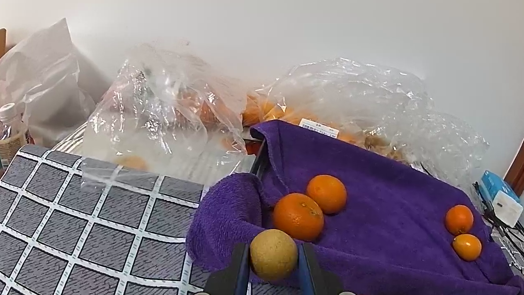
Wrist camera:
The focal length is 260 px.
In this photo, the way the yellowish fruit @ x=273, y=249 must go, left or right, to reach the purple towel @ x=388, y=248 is right.
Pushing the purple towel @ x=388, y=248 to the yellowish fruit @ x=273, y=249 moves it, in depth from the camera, closer
